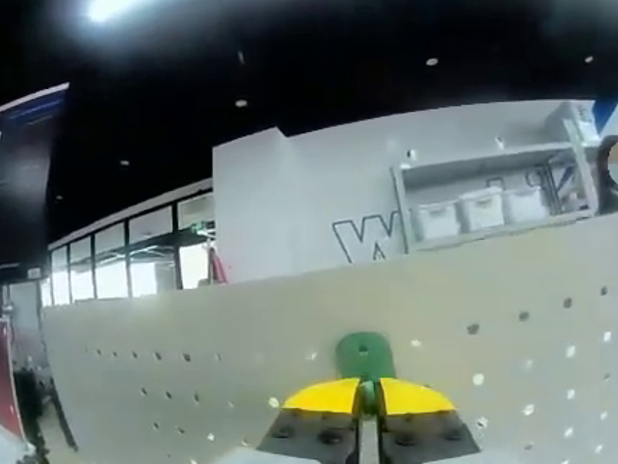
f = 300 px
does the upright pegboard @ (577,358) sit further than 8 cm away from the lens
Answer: yes
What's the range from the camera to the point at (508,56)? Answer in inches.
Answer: It's roughly 72.7 in from the lens.
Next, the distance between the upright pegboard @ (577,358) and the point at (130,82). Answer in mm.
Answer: Looks like 2719 mm.
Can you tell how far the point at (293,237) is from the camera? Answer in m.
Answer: Looks like 2.691 m.
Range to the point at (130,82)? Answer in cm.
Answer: That's 190.7 cm.
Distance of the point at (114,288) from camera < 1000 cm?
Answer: yes
